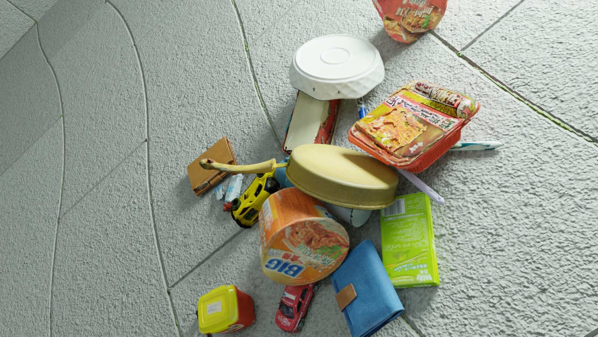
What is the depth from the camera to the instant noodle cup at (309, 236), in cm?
74.4
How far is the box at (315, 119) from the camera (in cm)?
91.1
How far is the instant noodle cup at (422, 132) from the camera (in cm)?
75.4
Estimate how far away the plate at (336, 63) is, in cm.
90.4
